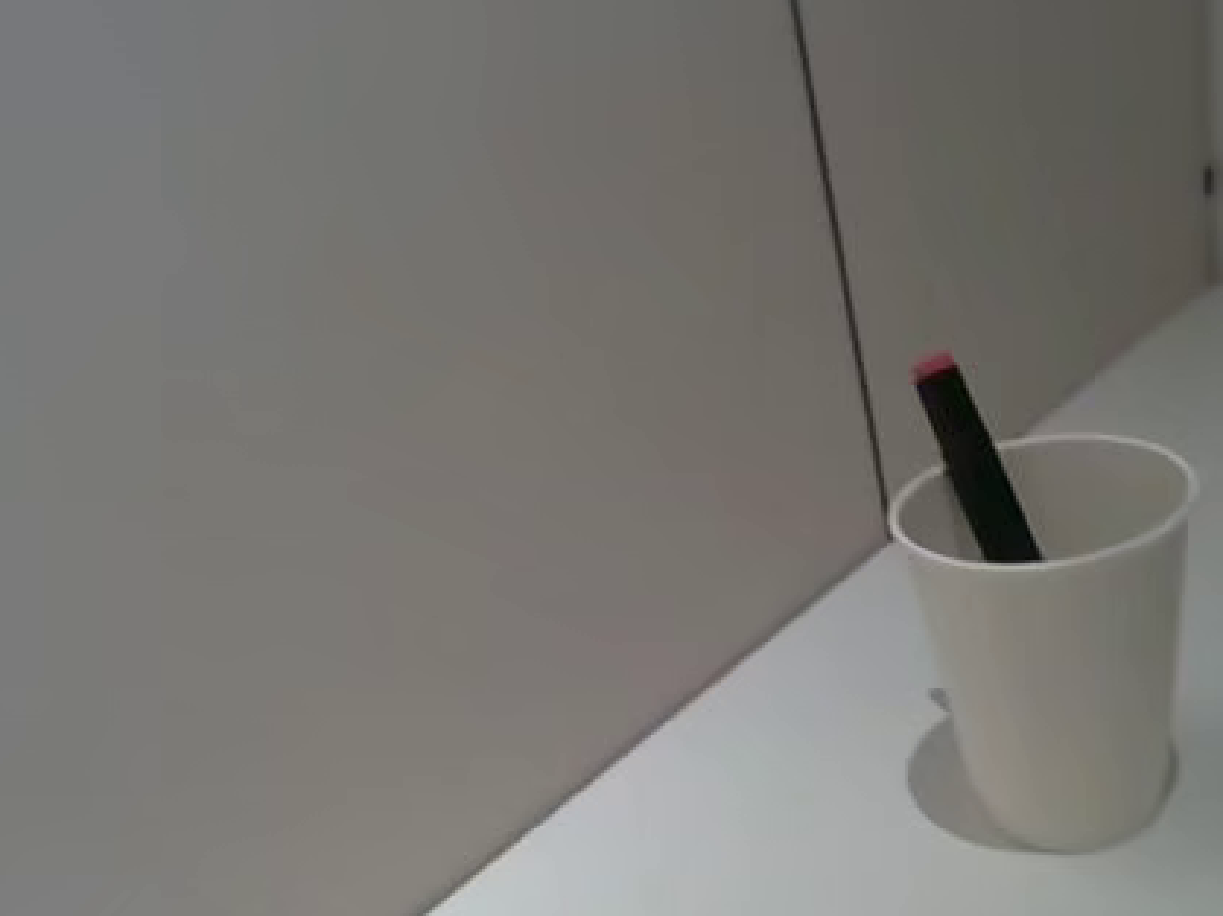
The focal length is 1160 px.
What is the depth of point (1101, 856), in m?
0.366
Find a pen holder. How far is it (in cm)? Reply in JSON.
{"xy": [1055, 649], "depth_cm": 32.0}
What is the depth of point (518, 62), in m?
0.384
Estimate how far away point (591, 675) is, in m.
0.458
